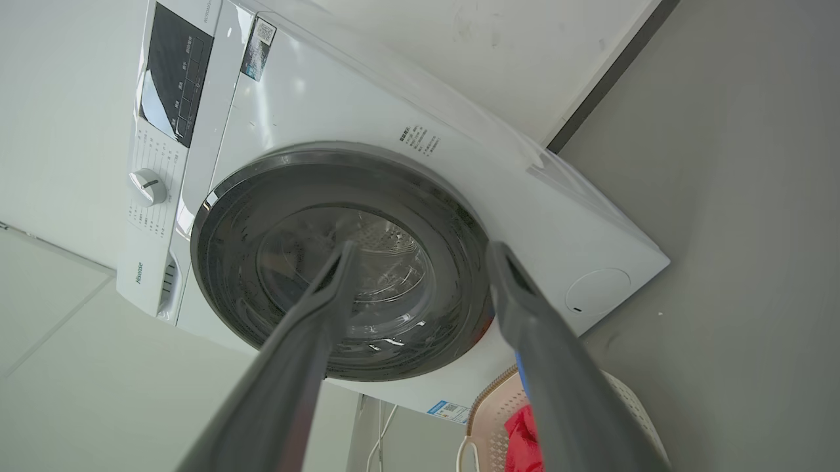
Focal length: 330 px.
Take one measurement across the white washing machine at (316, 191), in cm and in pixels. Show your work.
Actual size ≈ 82.5 cm
Edges: (134, 128), (625, 298)
Size in pixels = sqrt((625 - 134)^2 + (298 - 128)^2) = 520 px
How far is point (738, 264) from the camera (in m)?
0.470
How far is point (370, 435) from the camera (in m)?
1.391
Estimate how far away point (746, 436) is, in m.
0.378
